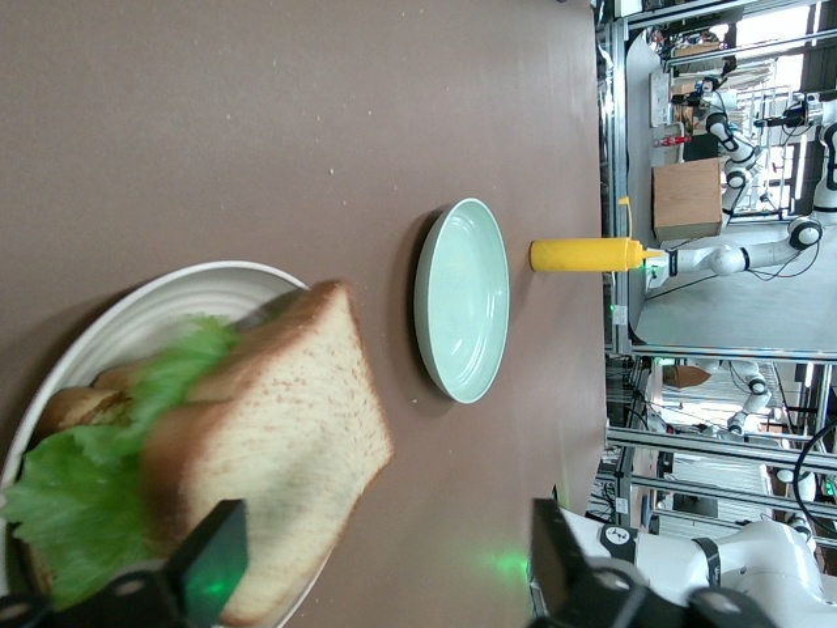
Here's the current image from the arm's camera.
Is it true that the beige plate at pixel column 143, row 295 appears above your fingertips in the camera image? Yes
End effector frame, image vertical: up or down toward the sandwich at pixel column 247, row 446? Up
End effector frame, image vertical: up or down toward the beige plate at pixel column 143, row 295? Up
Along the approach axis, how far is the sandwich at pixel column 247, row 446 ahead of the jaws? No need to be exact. 1 inch
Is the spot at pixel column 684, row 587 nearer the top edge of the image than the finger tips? No
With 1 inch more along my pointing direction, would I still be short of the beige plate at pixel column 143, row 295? Yes
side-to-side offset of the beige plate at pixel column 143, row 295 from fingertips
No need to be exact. 4 inches to the left
